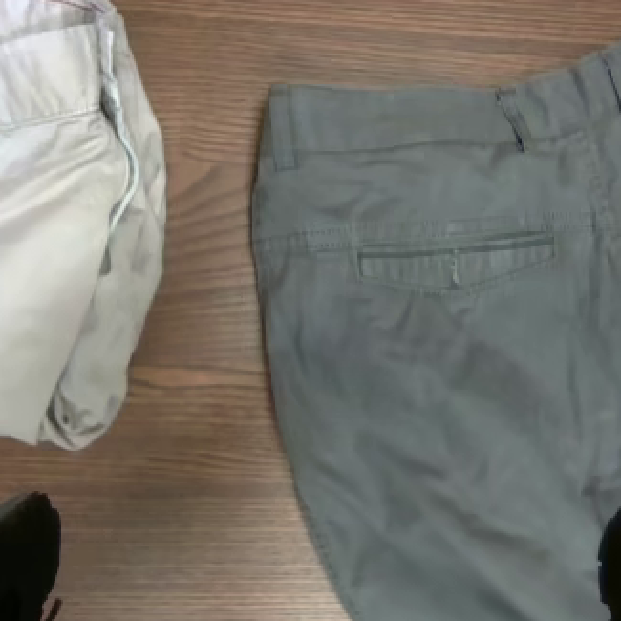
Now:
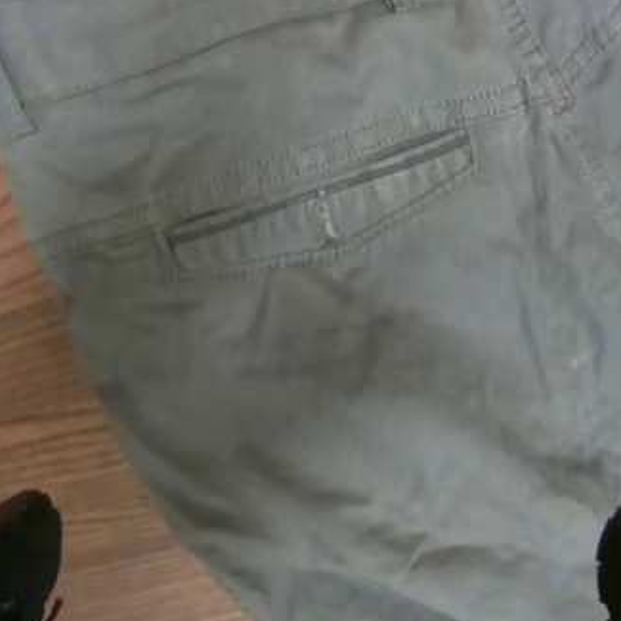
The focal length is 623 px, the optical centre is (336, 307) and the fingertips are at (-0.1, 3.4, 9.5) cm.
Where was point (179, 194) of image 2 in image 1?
[371, 228]
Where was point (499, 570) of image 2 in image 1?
[532, 556]
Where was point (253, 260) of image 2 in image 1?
[404, 283]
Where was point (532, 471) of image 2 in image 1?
[563, 485]
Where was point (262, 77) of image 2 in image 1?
[439, 170]
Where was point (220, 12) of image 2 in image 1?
[421, 127]
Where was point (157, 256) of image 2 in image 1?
[349, 263]
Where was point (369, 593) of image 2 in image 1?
[428, 558]
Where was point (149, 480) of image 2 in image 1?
[287, 431]
